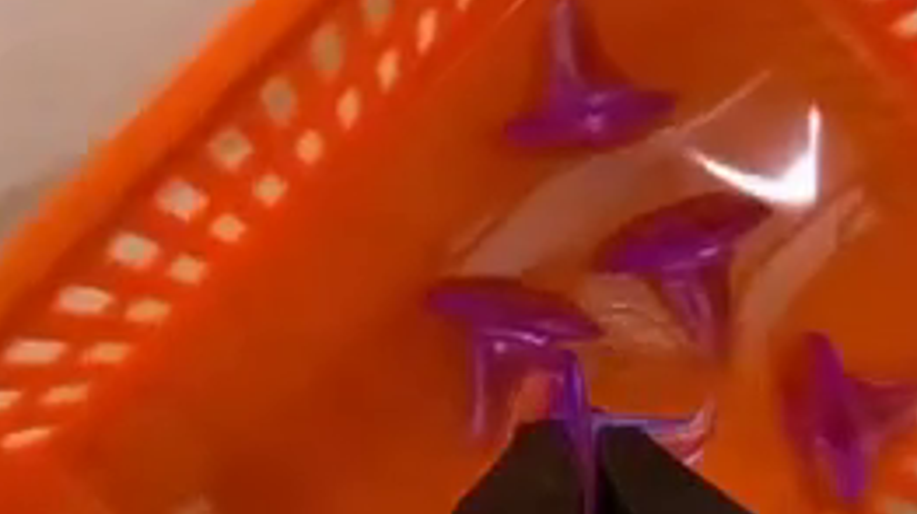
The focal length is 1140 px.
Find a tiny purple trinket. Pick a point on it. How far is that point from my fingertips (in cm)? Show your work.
Where the fingertips would meet: at (591, 486), depth ≈ 11.0 cm
Tiny purple trinket: at (593, 110), depth ≈ 15.7 cm
Ahead = object depth − fingertip depth = 15.7 − 11.0 = 4.7 cm
Right of the fingertips ≈ 0.5 cm
Down from the fingertips ≈ -4.4 cm
Total distance = √(ahead² + right² + down²) = √(4.7² + 0.5² + (-4.4)²) = 6.5 cm
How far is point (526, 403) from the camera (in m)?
0.158
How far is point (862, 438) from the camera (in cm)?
16.3
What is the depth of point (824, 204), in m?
0.163
